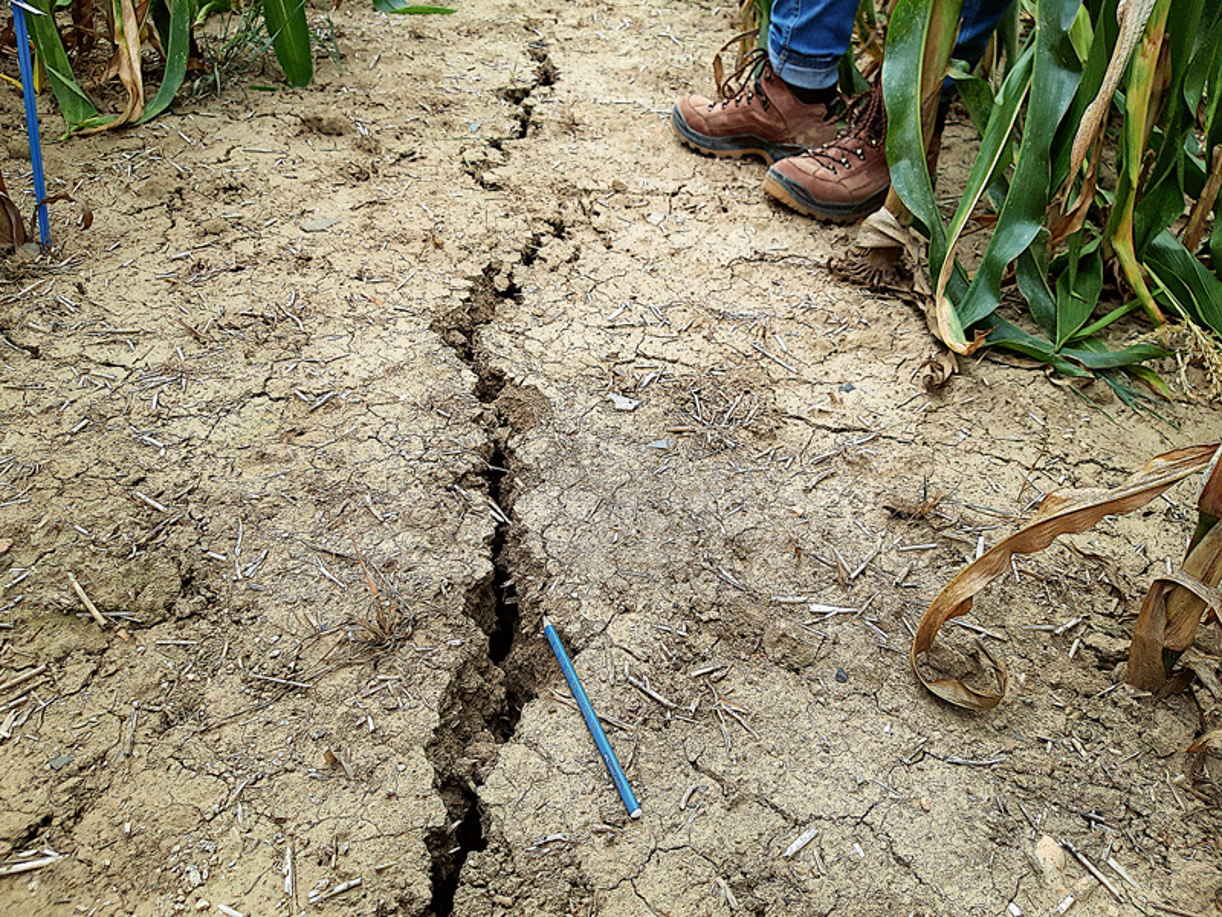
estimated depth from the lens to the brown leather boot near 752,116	196.0 centimeters
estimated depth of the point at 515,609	138.9 centimeters
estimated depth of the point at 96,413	150.4 centimeters
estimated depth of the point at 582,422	155.2 centimeters
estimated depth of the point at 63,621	131.9 centimeters
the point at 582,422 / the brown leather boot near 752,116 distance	67.5 centimeters
